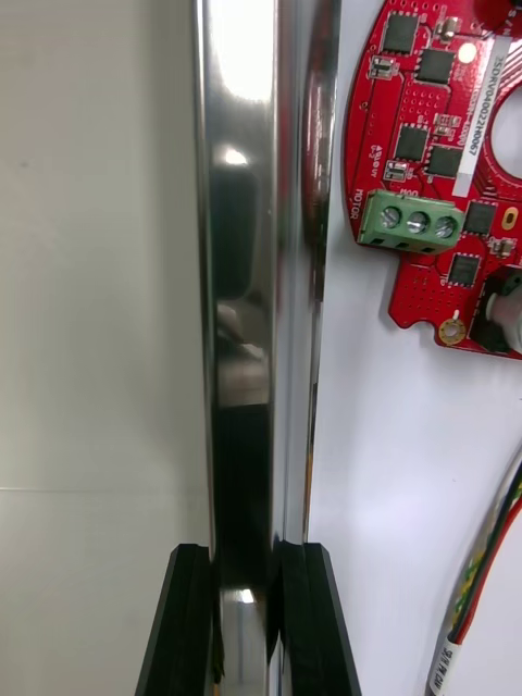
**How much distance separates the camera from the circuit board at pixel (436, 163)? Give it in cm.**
About 9.7 centimetres.

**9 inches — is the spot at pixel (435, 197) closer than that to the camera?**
yes

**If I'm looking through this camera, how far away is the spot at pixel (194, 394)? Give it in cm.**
Maybe 11.5 centimetres.

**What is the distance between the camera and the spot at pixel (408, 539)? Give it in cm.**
13.2 centimetres.

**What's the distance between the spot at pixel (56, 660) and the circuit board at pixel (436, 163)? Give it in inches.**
Close to 7.5 inches.

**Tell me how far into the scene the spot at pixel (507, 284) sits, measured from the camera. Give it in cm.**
About 10.3 centimetres.

